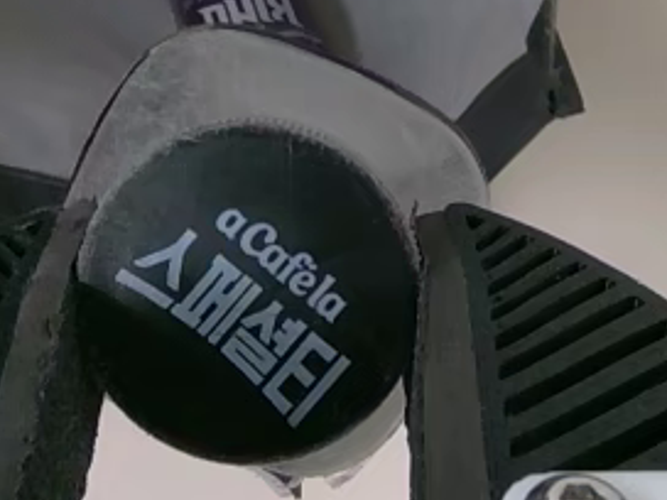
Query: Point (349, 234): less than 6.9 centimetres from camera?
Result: no
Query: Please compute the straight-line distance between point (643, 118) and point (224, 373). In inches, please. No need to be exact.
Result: about 15 inches
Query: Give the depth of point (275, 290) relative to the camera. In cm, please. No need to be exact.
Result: about 11 centimetres
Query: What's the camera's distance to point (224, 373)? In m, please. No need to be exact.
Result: about 0.11 metres
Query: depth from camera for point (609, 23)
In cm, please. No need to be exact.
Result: about 46 centimetres
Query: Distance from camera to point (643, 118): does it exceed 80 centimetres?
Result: no
